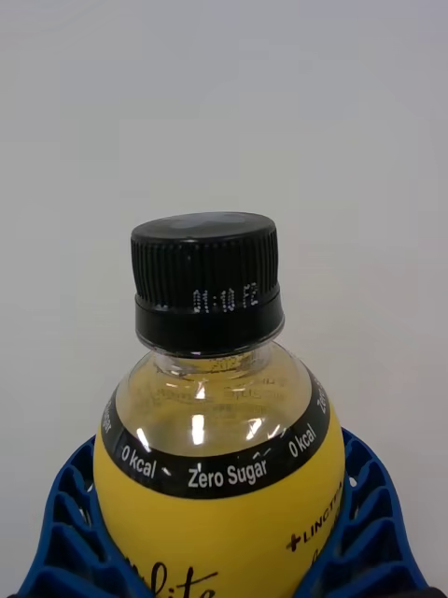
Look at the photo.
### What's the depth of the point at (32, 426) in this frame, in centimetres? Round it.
About 20 centimetres.

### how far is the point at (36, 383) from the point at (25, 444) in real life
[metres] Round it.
About 0.04 metres.

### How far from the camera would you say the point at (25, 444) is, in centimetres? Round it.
About 20 centimetres.

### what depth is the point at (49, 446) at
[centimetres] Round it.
About 20 centimetres.

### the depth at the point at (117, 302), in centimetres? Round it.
About 19 centimetres.

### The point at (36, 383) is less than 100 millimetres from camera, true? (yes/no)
No.

